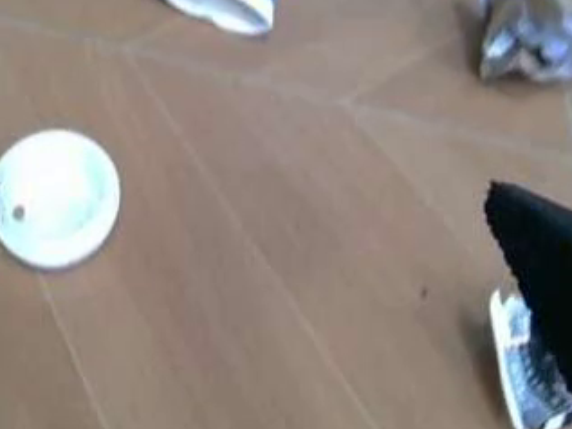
Of the white lid seen at 56,202 and the crumpled paper wad seen at 536,18, the more remote from the camera is the crumpled paper wad.
The silver wrapper seen at 529,363 is at a depth of 16.2 inches.
Along the camera's viewing axis, the surface at 159,244 is 16.7 inches out.
A string stretched from the crumpled paper wad seen at 536,18 to the white lid seen at 56,202 would measure 16.2 inches.
The depth of the surface at 406,422 is 15.7 inches.
The depth of the surface at 320,65 is 21.9 inches.
